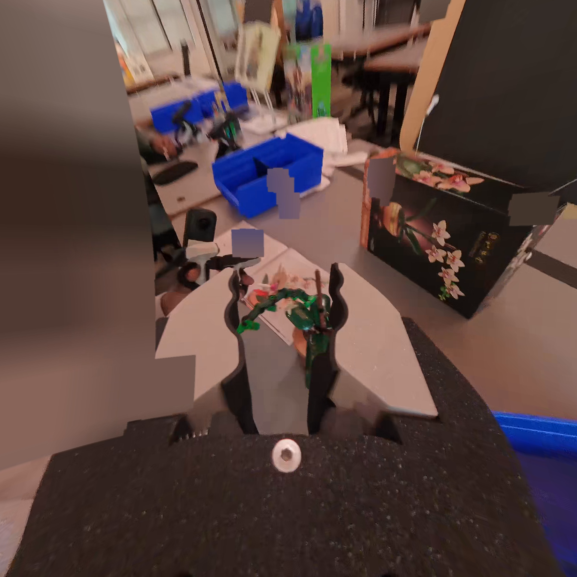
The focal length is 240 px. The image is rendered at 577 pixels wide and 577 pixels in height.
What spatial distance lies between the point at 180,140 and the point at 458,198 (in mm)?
1326

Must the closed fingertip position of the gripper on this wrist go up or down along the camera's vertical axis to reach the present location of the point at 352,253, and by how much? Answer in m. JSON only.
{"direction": "up", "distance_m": 0.069}

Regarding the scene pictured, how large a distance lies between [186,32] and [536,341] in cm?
691.6

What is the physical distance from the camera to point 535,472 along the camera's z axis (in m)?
0.270

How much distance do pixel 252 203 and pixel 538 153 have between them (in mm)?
566

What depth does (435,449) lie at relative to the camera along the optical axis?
0.054m

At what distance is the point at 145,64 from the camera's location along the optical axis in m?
3.151

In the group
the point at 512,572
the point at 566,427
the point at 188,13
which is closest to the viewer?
the point at 512,572

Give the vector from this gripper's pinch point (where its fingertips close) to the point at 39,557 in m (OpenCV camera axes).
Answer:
(-0.039, 0.055, -0.103)

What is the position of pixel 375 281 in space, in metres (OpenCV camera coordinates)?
(0.175, -0.014, 0.489)

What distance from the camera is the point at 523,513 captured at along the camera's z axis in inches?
1.78

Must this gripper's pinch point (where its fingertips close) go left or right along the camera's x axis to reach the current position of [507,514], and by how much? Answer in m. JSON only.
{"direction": "right", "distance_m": 0.042}

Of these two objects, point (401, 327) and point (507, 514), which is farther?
point (401, 327)

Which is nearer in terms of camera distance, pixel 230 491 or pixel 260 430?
pixel 230 491

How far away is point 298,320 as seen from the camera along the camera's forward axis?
0.307 metres

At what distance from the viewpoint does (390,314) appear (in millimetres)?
93

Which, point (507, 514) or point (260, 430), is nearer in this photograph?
point (507, 514)

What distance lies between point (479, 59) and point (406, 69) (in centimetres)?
182.5

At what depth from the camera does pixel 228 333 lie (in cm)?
8.3

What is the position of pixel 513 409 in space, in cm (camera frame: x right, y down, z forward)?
(29.3, 15.8, 31.5)

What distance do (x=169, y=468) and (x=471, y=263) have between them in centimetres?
41.8

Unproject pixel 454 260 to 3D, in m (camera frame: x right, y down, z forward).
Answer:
(0.251, -0.042, 0.367)

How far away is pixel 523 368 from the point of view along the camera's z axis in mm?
345

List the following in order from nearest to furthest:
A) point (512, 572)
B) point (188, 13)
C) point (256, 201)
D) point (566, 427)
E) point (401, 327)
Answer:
point (512, 572), point (401, 327), point (566, 427), point (256, 201), point (188, 13)

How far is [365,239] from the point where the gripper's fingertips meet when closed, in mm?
435

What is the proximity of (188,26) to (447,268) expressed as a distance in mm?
6803

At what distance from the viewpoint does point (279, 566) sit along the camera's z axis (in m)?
0.037
